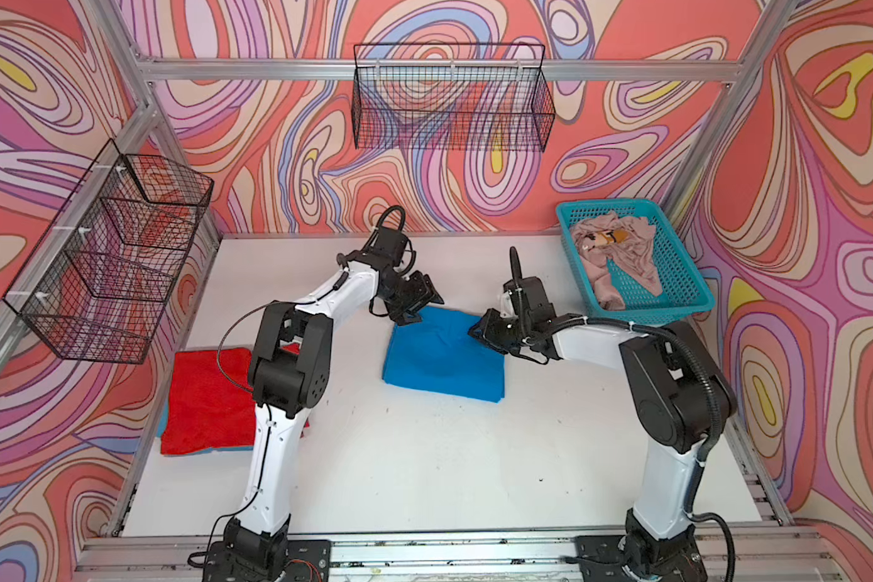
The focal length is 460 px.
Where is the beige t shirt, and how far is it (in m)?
(628, 242), 1.168 m
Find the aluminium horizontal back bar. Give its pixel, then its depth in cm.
(149, 70), 90.7 cm
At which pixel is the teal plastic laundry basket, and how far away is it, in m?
(631, 261), 1.175 m
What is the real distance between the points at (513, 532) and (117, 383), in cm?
77.3
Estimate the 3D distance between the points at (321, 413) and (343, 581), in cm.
29.6
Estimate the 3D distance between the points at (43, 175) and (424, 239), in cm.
82.7
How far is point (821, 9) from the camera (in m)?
0.775
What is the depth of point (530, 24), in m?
0.895
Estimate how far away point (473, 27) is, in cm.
90.1
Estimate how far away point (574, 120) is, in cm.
104.9
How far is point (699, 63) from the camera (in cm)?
93.4
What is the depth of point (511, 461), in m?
0.858
